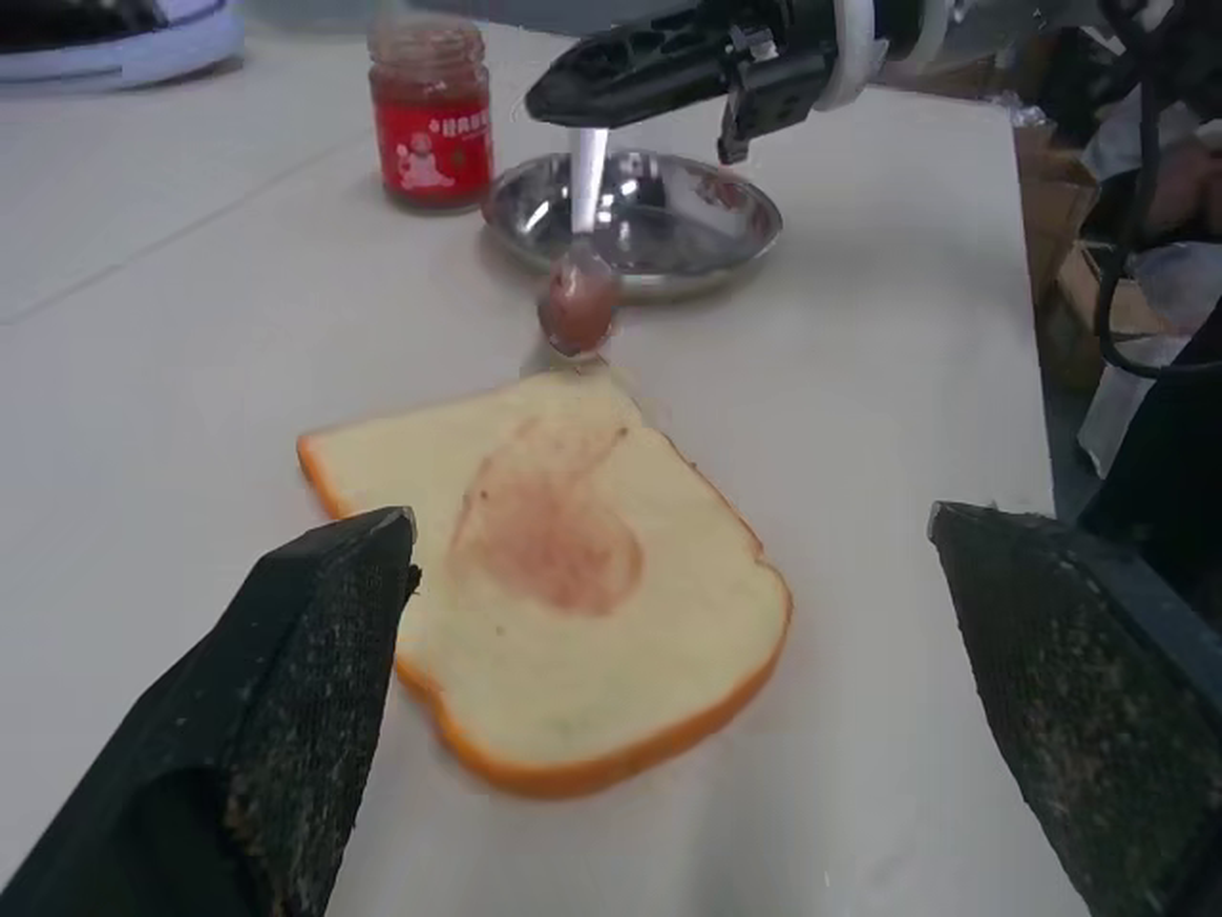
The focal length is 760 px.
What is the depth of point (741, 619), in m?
0.192
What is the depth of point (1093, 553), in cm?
7.5
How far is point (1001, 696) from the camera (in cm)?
8.6
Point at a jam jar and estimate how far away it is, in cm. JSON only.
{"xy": [426, 75], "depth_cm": 34.1}
